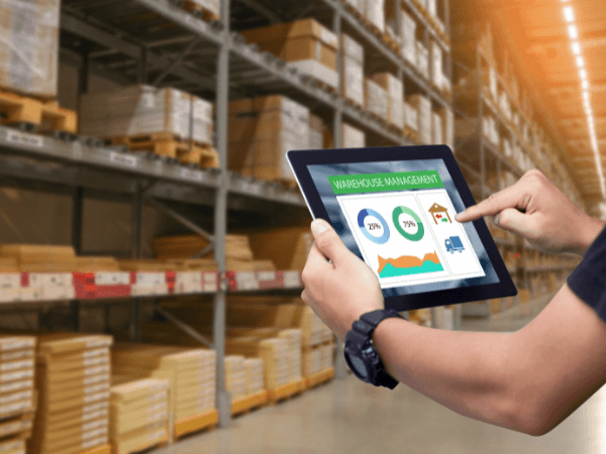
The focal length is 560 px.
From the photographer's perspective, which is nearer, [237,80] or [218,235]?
[218,235]

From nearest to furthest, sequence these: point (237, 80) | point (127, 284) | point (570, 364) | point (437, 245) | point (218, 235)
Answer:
point (570, 364), point (437, 245), point (127, 284), point (218, 235), point (237, 80)

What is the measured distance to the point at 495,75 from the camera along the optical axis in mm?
12521

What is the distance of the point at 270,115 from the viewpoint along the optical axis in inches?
206

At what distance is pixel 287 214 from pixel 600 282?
6319 mm

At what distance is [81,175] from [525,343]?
15.6ft

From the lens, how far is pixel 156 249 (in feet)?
18.4

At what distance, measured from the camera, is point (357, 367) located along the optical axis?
90cm

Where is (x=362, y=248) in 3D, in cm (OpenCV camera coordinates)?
(11, 4, 106)

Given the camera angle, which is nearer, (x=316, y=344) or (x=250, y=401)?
(x=250, y=401)

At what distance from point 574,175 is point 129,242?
3687 cm

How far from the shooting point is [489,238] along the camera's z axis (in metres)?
1.21

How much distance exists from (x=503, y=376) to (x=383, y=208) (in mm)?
480

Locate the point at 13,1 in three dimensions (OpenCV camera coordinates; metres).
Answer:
(-1.53, -1.19, 3.05)

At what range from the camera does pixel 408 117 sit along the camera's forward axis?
7.89 metres

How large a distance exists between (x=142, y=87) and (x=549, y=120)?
21728mm

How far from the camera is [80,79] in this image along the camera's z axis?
18.3 feet

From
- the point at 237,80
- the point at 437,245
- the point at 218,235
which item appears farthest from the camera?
the point at 237,80

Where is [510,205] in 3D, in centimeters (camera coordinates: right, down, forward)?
(48, -5, 128)

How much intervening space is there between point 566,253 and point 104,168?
4.18 meters

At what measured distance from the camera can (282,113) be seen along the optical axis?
5204 millimetres

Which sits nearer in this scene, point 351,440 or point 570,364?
point 570,364

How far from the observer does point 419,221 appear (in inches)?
45.9
